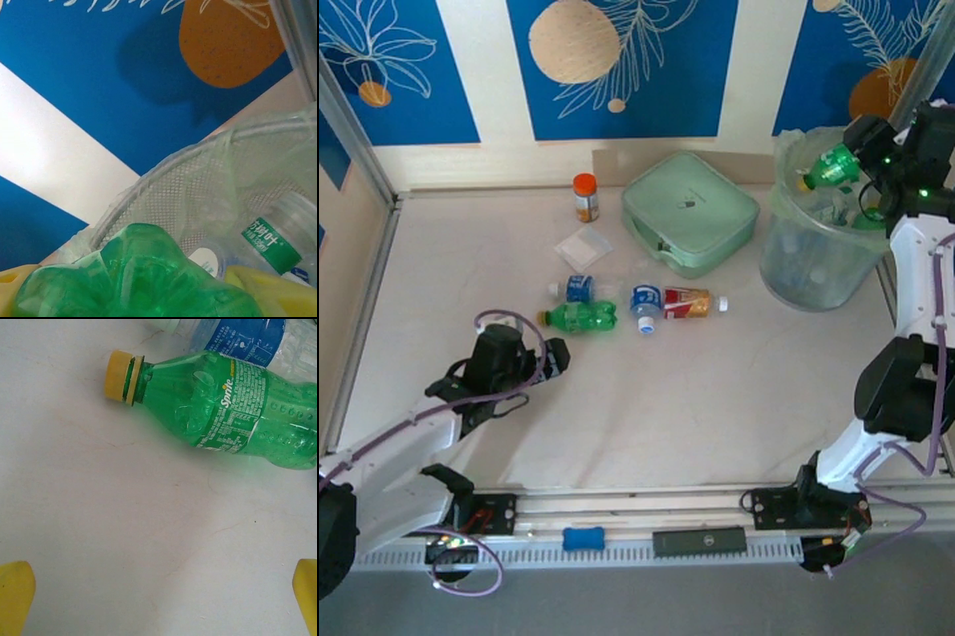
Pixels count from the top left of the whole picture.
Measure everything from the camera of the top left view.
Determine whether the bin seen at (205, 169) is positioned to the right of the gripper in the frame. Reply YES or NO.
YES.

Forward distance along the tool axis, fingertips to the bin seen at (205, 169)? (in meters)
0.116 m.

